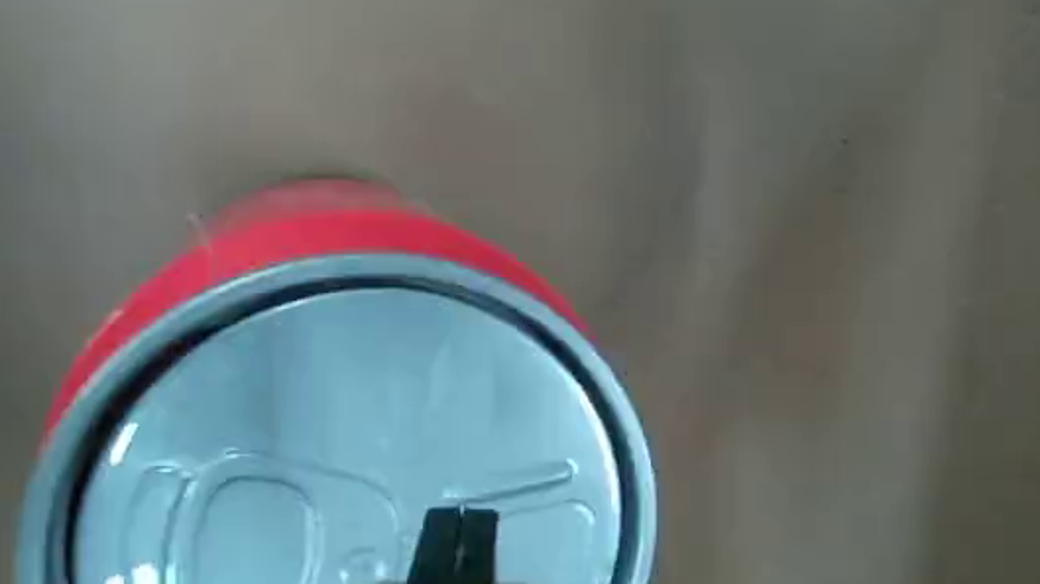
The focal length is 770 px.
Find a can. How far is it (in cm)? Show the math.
Position in the image: (341, 366)
Endpoints: (42, 453), (617, 382)
Size in pixels = sqrt((617 - 42)**2 + (453 - 382)**2) = 579 px
Physical size ~ 12.9 cm
Depth = focal length * physical size / size in pixels = 770 * 12.9 / 579 = 17.2 cm
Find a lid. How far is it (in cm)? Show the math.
Position in the image: (272, 474)
Endpoints: (81, 489), (614, 443)
Size in pixels = sqrt((614 - 81)**2 + (489 - 443)**2) = 535 px
Physical size ~ 12.1 cm
Depth = focal length * physical size / size in pixels = 770 * 12.1 / 535 = 17.4 cm
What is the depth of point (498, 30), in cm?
38.9
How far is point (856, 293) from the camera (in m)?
0.47
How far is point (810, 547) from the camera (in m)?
0.50
